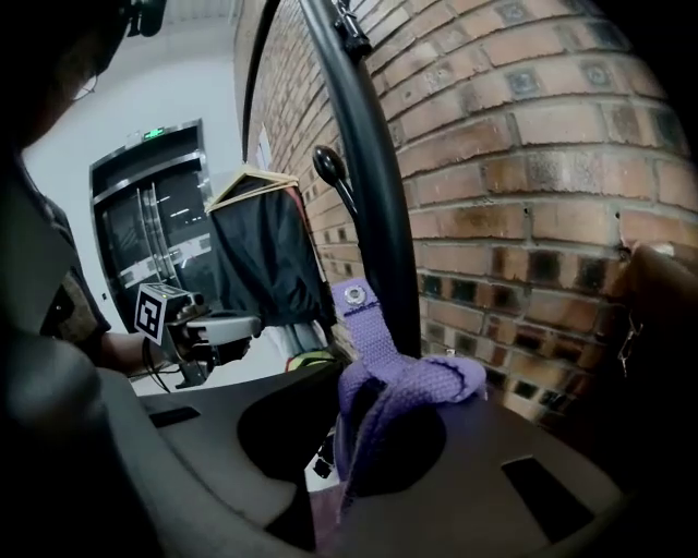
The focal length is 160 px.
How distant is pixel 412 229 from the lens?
0.314 metres

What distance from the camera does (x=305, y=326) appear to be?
89.0cm

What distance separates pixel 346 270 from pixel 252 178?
0.614 metres

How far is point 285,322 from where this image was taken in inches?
30.72

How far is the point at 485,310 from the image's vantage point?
0.241m

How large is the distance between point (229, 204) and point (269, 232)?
244 mm

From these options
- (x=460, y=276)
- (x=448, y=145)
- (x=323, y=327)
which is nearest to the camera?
(x=448, y=145)

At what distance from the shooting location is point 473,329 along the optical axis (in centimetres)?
27.0

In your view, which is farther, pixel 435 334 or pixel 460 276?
pixel 435 334

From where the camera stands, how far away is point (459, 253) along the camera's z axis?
0.252m

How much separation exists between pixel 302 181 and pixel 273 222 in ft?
0.729

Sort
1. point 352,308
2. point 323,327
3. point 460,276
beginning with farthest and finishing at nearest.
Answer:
1. point 323,327
2. point 460,276
3. point 352,308

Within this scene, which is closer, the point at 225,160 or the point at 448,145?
the point at 448,145

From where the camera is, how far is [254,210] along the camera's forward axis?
0.646m

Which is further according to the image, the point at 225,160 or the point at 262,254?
the point at 225,160

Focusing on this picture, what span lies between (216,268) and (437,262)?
877 mm

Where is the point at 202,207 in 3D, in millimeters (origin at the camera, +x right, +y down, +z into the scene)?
(-2070, -1010, 1763)

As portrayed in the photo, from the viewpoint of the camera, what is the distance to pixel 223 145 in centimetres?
160.4

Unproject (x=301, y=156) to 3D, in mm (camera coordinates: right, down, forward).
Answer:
(-190, -491, 557)

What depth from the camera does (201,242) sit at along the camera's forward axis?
1.853 meters

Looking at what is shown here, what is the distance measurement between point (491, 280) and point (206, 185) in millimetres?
2951

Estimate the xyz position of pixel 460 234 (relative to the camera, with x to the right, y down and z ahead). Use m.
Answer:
(0.186, -0.074, 0.239)

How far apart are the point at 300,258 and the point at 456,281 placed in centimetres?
58.9
